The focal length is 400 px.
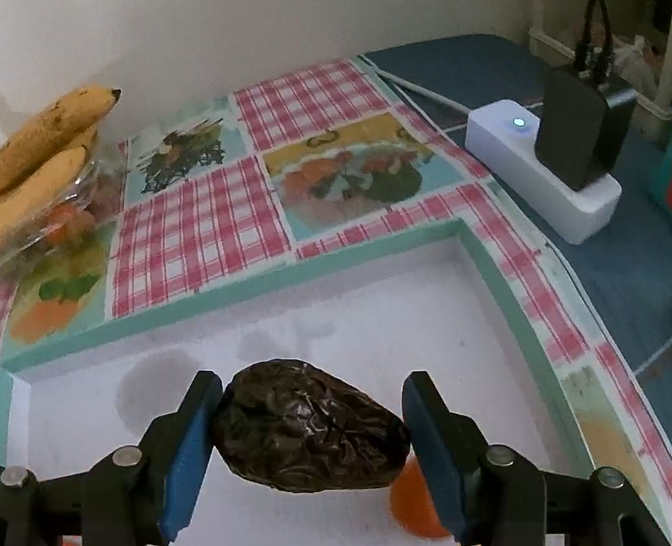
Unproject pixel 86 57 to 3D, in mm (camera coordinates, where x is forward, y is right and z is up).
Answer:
(295, -244, 217)

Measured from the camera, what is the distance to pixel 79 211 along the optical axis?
0.822ft

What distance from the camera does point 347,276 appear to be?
0.652 feet

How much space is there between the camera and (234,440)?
0.306 feet

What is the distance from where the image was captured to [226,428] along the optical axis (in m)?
0.095

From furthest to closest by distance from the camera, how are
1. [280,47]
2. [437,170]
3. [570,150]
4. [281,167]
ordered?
1. [280,47]
2. [281,167]
3. [437,170]
4. [570,150]

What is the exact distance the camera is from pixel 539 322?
0.184 meters

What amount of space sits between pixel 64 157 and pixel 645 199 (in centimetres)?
44.2

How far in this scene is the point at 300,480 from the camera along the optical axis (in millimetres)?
94

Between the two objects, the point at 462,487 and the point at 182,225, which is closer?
the point at 462,487

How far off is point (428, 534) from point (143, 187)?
0.328 m

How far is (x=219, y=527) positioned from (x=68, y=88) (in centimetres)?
41.2

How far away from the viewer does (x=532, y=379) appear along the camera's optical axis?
0.154m

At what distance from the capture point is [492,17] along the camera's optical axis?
393mm

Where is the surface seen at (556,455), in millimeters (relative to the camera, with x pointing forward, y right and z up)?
(139, 96, -77)

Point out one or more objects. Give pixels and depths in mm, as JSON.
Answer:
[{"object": "shrivelled dark avocado", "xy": [311, 426], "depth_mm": 96}]

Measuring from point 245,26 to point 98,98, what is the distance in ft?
0.557

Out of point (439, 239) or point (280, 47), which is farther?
point (280, 47)
